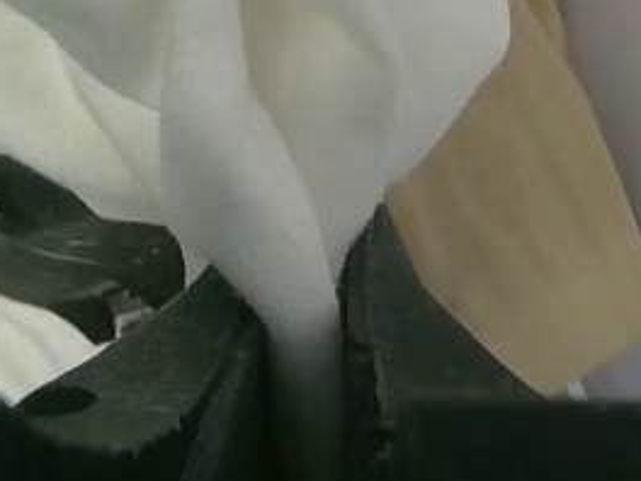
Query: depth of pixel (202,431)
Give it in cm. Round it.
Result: 7 centimetres
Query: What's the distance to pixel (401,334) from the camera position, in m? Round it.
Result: 0.09 metres
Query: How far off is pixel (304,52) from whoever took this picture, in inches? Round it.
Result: 5 inches
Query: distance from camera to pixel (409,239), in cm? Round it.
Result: 30 centimetres
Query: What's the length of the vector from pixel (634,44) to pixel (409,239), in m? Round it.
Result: 0.10 metres
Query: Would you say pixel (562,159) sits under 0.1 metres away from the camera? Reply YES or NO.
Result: NO
